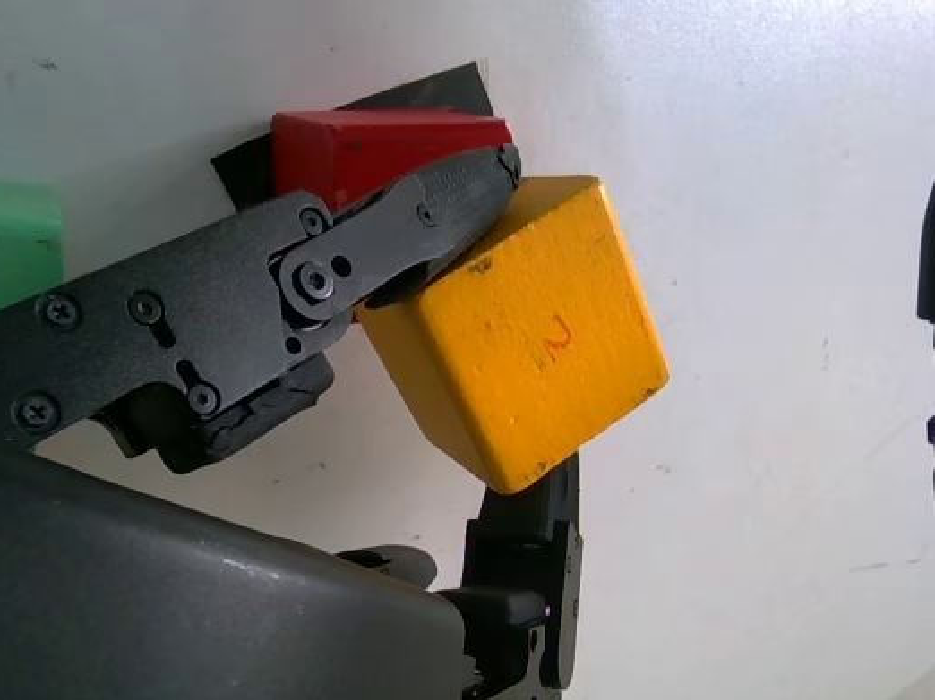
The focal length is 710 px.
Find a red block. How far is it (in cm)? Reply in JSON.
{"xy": [387, 147], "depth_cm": 16.9}
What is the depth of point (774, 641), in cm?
48.6
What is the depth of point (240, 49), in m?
0.186
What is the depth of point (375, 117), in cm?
18.5
